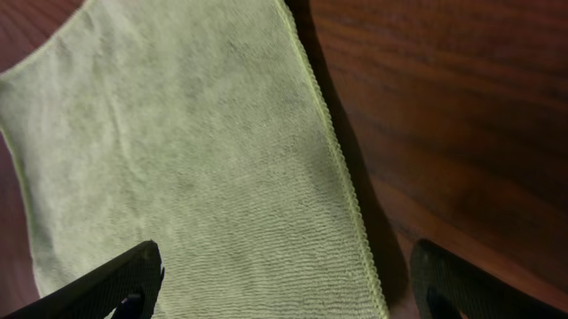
distance from fingertips to the cloth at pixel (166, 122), in inches? A rough figure will do. about 5 in
